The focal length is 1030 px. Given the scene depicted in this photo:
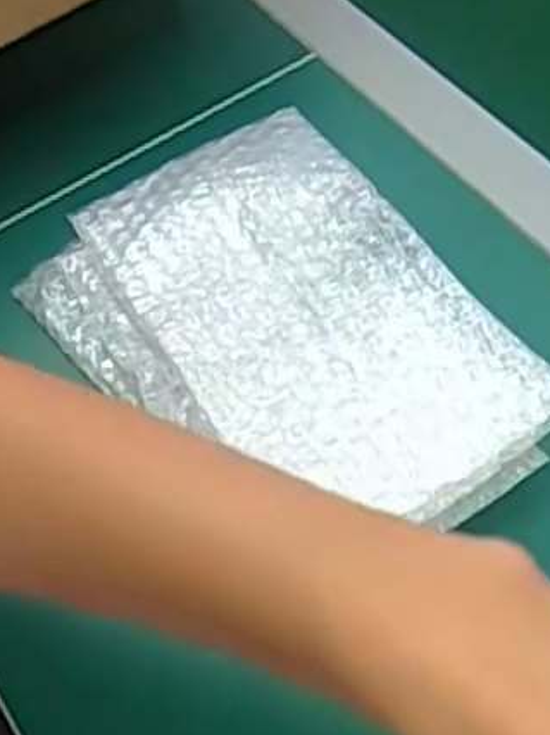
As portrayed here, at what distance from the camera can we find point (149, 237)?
18.16 inches

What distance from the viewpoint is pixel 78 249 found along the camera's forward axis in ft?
1.577

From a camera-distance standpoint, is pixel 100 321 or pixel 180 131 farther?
pixel 180 131

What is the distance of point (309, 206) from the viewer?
1.481 ft

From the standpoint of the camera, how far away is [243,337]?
429 millimetres

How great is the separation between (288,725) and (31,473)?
0.624ft

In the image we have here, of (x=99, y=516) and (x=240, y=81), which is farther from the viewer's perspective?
(x=240, y=81)

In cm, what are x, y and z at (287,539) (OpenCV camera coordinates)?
(0.3, 4.1, 24.9)

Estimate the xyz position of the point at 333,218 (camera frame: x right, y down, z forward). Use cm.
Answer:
(2.5, -6.4, 44.4)

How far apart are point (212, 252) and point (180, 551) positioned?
0.713 feet

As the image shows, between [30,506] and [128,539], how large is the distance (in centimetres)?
3.6

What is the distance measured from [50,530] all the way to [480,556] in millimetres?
117

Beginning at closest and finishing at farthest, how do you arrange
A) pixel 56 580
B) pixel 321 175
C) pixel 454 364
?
pixel 56 580, pixel 454 364, pixel 321 175

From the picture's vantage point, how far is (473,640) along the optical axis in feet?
0.738

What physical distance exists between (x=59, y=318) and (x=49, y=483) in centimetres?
20.8

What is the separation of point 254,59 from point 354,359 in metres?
0.219

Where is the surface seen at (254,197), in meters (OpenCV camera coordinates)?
(-0.009, -0.076, 0.462)

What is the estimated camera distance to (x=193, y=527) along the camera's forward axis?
0.837 feet

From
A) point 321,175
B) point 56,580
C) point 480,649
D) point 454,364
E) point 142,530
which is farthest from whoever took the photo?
point 321,175

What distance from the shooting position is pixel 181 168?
1.589 feet

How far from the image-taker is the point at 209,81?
55.4 centimetres

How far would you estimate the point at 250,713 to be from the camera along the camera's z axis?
1.367ft
